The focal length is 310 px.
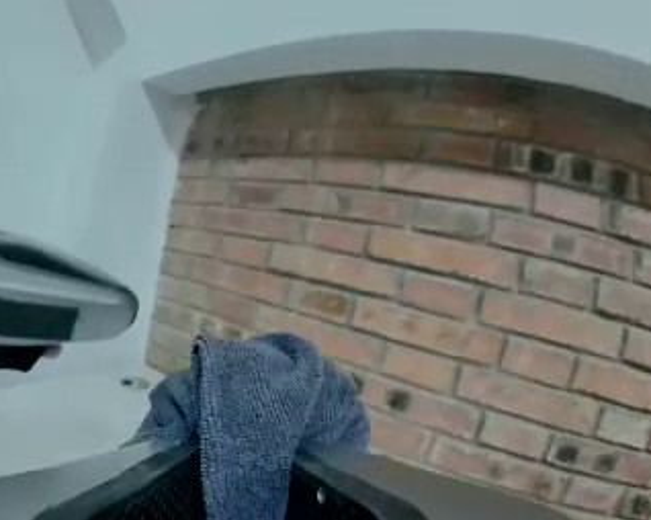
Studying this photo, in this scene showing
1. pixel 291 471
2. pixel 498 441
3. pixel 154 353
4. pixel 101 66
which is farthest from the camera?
pixel 154 353

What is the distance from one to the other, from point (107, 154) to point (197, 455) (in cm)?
68.2

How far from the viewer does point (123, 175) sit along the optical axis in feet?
1.87

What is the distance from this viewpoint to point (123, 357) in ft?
1.99

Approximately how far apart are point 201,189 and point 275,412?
0.67m

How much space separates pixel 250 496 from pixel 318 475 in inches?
0.87

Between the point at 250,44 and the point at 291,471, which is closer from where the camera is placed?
the point at 291,471

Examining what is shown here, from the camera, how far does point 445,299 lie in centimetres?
49.2

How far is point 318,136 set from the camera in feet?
1.93

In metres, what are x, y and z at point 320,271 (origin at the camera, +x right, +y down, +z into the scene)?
(-0.008, 0.020, 0.557)

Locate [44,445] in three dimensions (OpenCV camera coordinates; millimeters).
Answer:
(-379, 267, 269)

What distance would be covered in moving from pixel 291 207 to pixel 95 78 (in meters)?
0.51

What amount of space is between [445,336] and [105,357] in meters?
0.69

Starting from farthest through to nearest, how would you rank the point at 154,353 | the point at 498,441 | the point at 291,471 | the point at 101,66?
the point at 154,353, the point at 101,66, the point at 498,441, the point at 291,471

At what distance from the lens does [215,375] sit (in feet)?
0.28

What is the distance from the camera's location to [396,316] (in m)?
0.51

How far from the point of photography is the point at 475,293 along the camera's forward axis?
0.48m

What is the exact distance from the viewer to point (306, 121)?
0.60m

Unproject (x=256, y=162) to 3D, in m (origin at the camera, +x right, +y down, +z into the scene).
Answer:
(-0.136, -0.205, 0.624)

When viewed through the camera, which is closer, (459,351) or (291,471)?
(291,471)

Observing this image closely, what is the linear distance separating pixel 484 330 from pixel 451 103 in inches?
14.56

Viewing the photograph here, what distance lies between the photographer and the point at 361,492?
0.221ft

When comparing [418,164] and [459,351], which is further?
[418,164]
